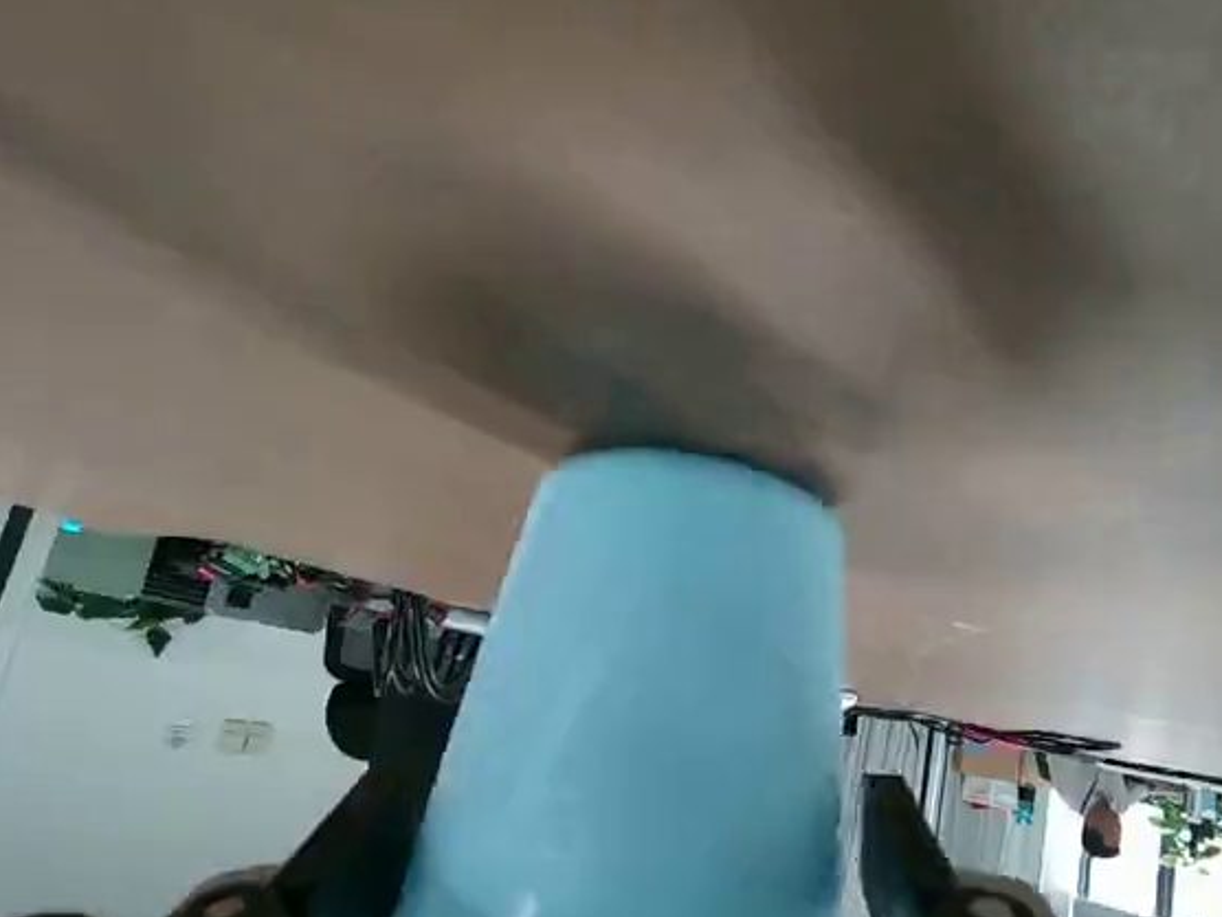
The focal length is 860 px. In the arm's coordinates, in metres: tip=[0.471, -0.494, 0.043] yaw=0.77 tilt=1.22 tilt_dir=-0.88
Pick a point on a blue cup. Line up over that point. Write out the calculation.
Blue cup: pixel (625, 867)
Spot straight below the gripper: (699, 504)
Gap right in the image: about 0.003 m
Gap up in the image: about 0.050 m, after correcting for the viewing angle (in raw pixels, the point is below the landing spot)
Image right, in the arm's axes = (cos(yaw), sin(yaw)) = (cos(0.77), sin(0.77)) = (0.718, 0.696)
Image up, in the arm's axes = (-sin(yaw), cos(yaw)) = (-0.696, 0.718)
Move = gap right * image right + gap up * image up = 0.003 * (0.718, 0.696) + 0.050 * (-0.696, 0.718) = (-0.033, 0.038) m
New position = tip + move = (0.471, -0.494) + (-0.033, 0.038) = (0.438, -0.456) m
Length of the move = sqrt((-0.033)^2 + 0.038^2) = 0.050 m
Lined up before the move (within 0.02 m)? 0.050 >= 0.02, so no
